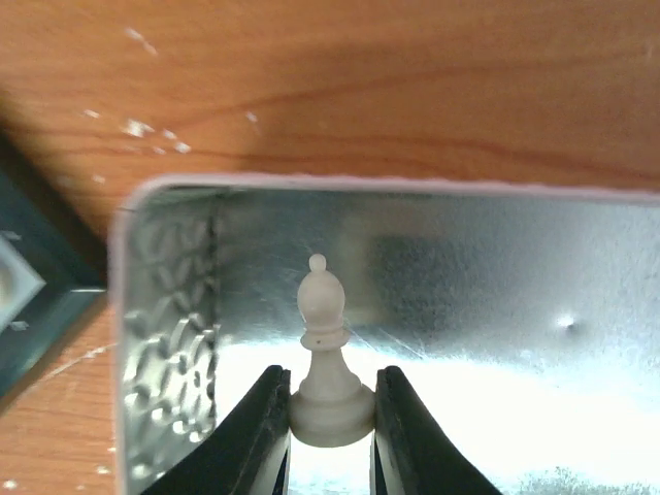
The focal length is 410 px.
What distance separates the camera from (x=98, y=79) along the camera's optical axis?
0.125 metres

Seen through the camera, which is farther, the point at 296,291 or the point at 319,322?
the point at 296,291

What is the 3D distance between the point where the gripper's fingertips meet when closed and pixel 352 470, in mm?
53

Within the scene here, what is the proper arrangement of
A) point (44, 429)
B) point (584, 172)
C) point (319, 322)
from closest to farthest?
point (319, 322)
point (584, 172)
point (44, 429)

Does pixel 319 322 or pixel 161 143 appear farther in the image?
pixel 161 143

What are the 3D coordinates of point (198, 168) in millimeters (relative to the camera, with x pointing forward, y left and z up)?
(124, 40, 24)

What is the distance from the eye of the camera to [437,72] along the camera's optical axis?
0.363 ft

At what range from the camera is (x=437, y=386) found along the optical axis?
0.121 m

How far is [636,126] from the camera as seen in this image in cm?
10.6

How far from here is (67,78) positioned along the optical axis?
12.6cm

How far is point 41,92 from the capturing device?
0.419 feet

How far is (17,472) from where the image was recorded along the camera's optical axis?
0.153 metres

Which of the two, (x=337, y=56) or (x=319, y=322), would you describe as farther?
(x=337, y=56)

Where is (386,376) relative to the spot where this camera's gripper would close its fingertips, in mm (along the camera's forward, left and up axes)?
(-13, -10, 6)

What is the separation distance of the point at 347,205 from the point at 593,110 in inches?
2.78

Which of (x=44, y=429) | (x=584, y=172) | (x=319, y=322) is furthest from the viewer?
(x=44, y=429)

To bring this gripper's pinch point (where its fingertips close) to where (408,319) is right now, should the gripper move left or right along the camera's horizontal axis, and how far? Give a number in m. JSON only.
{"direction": "right", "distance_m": 0.022}

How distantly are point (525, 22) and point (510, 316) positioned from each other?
0.262 feet

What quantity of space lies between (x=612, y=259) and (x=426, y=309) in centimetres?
5.2

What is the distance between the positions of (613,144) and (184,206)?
0.373ft

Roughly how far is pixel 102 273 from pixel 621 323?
15.1 cm

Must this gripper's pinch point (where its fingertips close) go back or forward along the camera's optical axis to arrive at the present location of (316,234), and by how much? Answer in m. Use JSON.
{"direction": "forward", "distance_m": 0.024}

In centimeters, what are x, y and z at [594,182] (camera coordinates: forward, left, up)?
(10.9, -7.2, 1.7)

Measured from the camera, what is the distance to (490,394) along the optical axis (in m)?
0.119

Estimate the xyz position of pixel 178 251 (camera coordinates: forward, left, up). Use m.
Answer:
(0.100, 0.037, -0.001)

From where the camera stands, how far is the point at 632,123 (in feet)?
0.346
